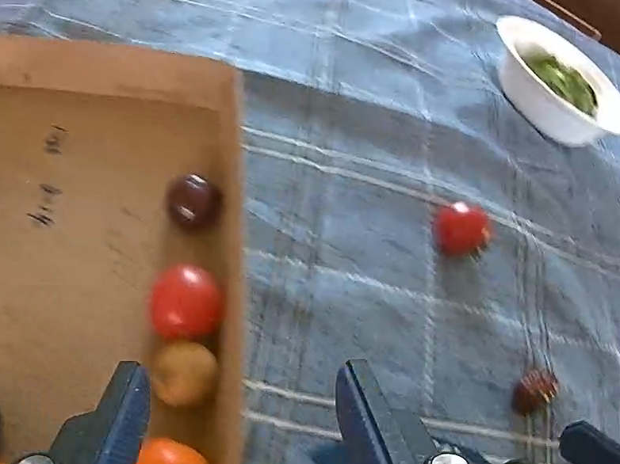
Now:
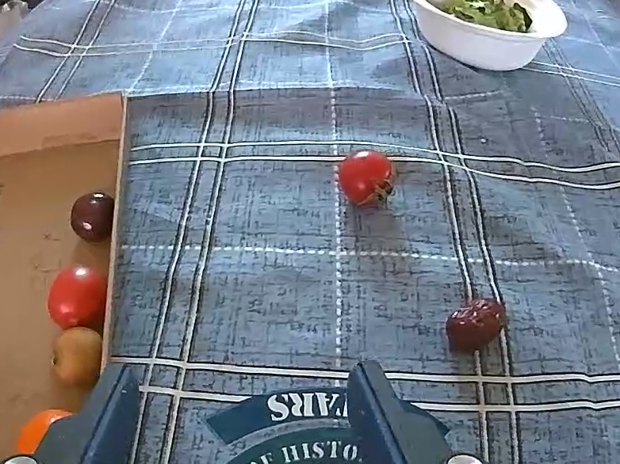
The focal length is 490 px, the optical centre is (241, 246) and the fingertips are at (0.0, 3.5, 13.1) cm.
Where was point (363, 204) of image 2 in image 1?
[455, 254]
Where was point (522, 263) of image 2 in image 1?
[568, 340]
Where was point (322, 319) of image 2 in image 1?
[415, 364]
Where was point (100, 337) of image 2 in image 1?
[217, 359]
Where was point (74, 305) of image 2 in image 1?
[185, 315]
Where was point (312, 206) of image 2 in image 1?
[408, 243]
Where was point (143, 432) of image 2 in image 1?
[246, 462]
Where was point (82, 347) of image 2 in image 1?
[199, 369]
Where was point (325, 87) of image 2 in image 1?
[421, 117]
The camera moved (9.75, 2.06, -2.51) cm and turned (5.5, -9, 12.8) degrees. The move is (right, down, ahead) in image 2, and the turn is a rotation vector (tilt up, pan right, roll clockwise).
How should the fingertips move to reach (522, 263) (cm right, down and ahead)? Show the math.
Match in image 1: (568, 340)
Lens distortion: too large to triangulate
Estimated depth ≈ 24.1 cm
Right of the camera ≈ 15.7 cm
Down from the camera ≈ 0.9 cm
From the fingertips = (right, down, depth) - fingertips = (15.7, 0.9, 24.1) - (0.0, 3.5, 13.1) = (15.7, -2.6, 11.0) cm
If I closed now, would that point be between the fingertips? no
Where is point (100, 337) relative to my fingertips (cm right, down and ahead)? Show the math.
Match in image 1: (217, 359)
Lens distortion: small
Without the rotation = (217, 359) rotated by (-5.5, 9, -12.8) degrees = (326, 405)
Shift in x = 326 - 100 = 226 px
Pixels from centre = 326 - 241 = 85 px
Depth = (focal length * move right - pixels from centre * move ahead) / shift = (490 * 9.75 - 85 * (-2.51)) / 226 = (4777.5 - (-213.35)) / 226 = 4990.85 / 226 = 22.1 cm
Right of the camera ≈ -6.6 cm
Down from the camera ≈ 4.3 cm
From the fingertips = (right, down, depth) - fingertips = (-6.6, 4.3, 22.1) - (0.0, 3.5, 13.1) = (-6.6, 0.8, 9.0) cm
If I closed now, would that point be between the fingertips? no
